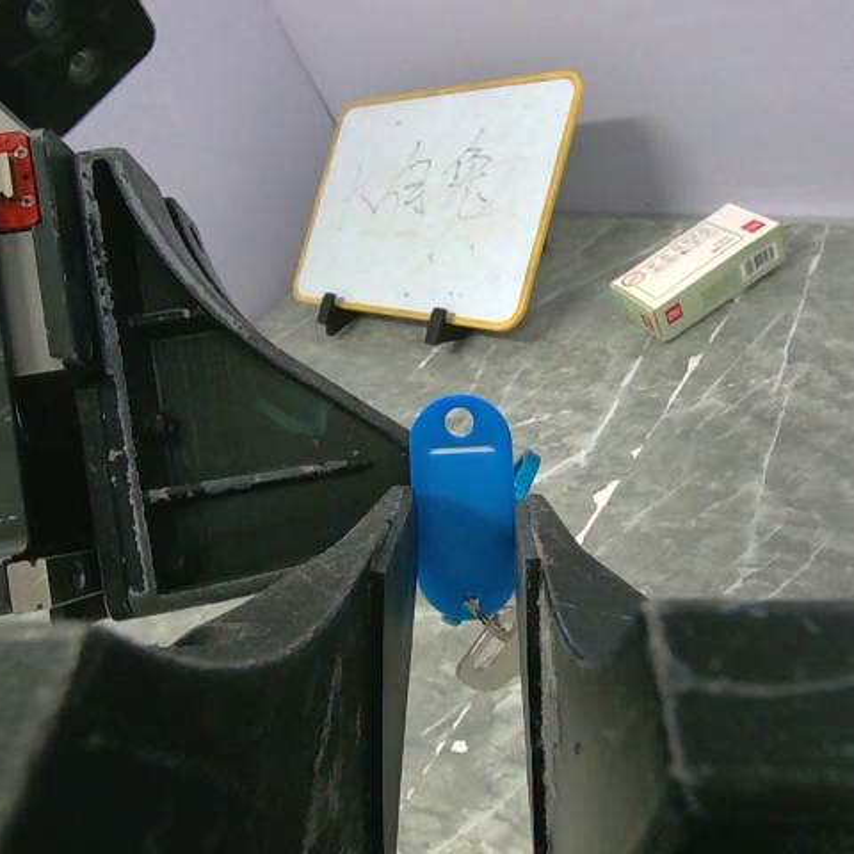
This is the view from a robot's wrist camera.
**If the box drawn around the red clip is expanded until it covers the blue label tag near (461, 470) too, which vertical edge of the box stays where it was, the left or right one?**
left

**If the blue label tag near (461, 470) and the red clip traded places, would the red clip then be on the right or left of the blue label tag near (461, 470) in the photo?**
right

**Cropping away the upper part of the picture bit by bit, which of the blue label tag near (461, 470) or the red clip is the last to remain?**
the blue label tag

**Compared with the red clip, does the blue label tag near (461, 470) have more room between it and the photo's top edge?**
yes

